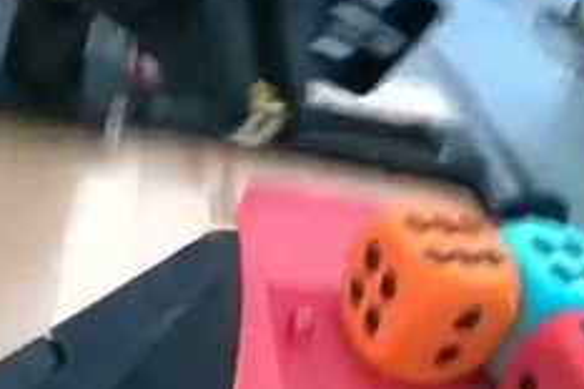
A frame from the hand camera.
The width of the big orange die located at 432,272 is 10.3 cm.
The big orange die located at 432,272 lies at a distance from the red die located at 575,387 of about 9.4 cm.
The big orange die located at 432,272 lies at roughly 44.3 cm from the camera.
